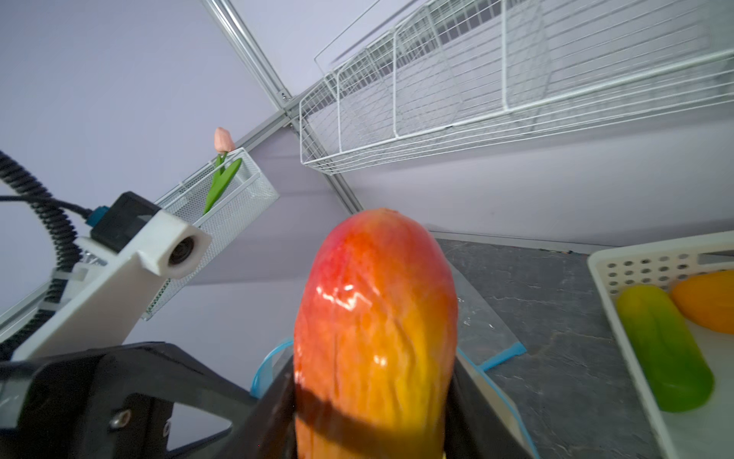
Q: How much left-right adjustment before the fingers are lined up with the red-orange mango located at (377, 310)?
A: 0.002 m right.
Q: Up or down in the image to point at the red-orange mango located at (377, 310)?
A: Up.
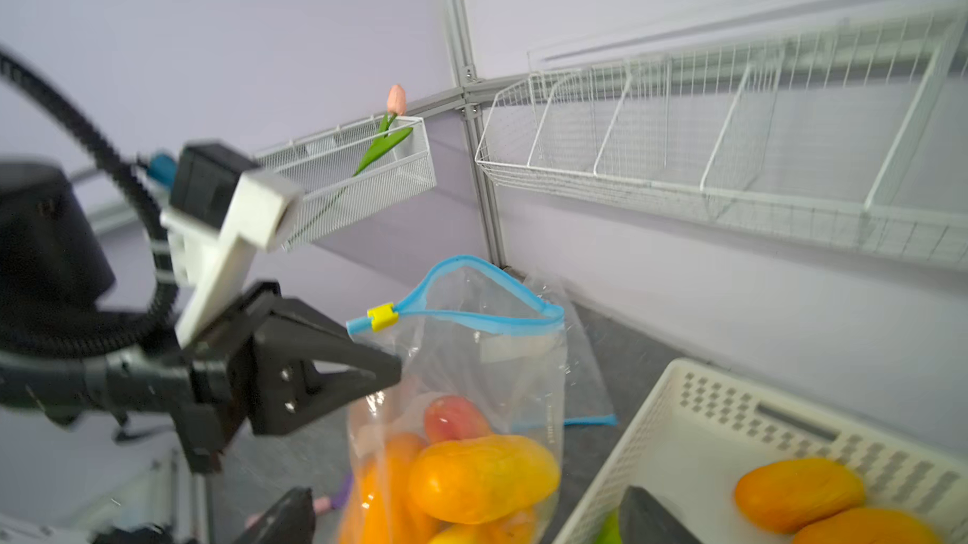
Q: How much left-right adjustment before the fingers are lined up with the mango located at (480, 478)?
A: 0.009 m right.
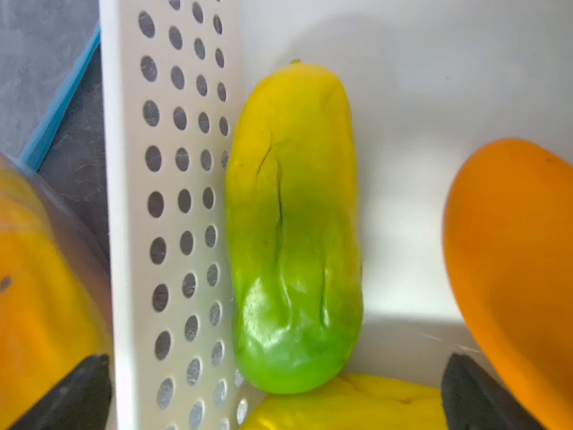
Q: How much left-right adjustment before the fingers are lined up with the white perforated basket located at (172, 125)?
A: 0.037 m left.
